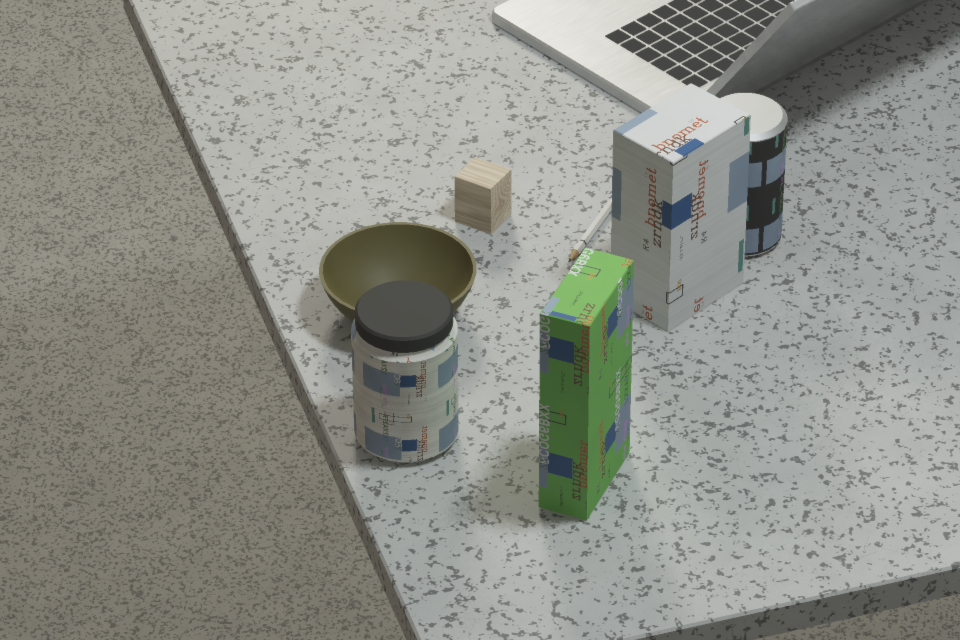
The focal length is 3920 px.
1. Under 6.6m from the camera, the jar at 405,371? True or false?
true
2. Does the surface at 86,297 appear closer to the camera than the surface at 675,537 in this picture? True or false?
false
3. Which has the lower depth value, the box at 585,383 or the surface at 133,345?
box at 585,383
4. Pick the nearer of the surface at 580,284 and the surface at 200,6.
surface at 580,284
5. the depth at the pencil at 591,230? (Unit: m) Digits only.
3.20
